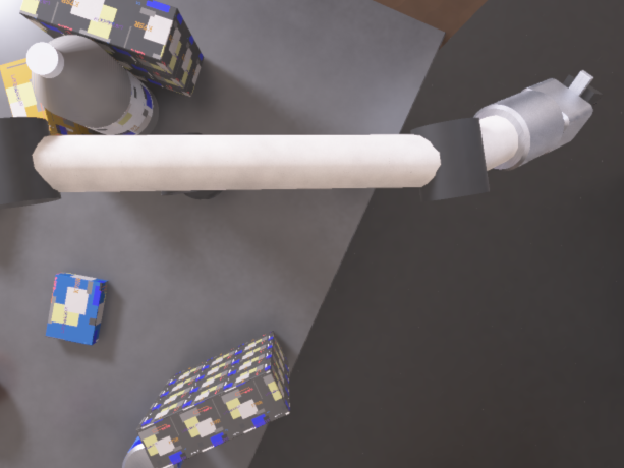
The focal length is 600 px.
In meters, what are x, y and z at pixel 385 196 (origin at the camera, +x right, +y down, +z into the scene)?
(0.184, -0.094, 1.532)

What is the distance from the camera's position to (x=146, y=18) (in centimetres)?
63.6

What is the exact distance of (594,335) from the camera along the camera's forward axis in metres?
1.57

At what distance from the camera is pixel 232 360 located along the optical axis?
79.1 cm

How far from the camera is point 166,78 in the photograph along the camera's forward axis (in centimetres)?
75.7

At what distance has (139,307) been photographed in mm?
863

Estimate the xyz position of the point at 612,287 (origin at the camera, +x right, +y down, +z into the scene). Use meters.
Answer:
(0.754, 0.135, 1.569)

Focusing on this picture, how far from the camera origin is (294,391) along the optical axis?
1544 mm

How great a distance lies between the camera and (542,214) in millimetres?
1552

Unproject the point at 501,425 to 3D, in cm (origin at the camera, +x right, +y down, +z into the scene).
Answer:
(48.3, 49.3, 157.2)

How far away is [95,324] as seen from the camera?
2.734ft

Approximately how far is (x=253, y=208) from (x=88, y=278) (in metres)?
0.26

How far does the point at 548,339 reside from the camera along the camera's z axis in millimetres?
1568
